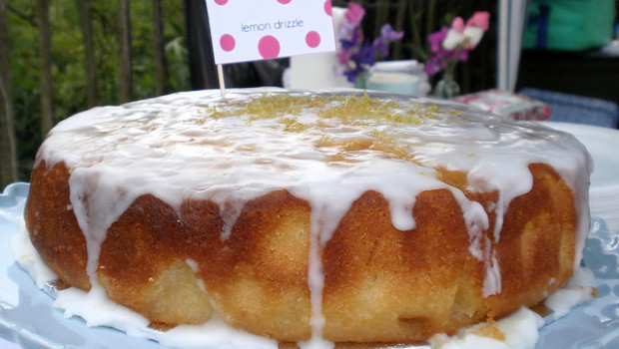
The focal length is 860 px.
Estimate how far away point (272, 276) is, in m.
0.471
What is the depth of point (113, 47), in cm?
105.9
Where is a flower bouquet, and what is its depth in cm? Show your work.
Pixel: (454, 49)
Edge pixels: (434, 94), (475, 12)
Apparent size = √((475 − 434)² + (94 − 12)²) = 92 px
Physical size ≈ 13.0 cm
Depth = focal length × physical size / apparent size = 860 × 13.0 / 92 = 121.5 cm
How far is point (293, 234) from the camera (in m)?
0.473
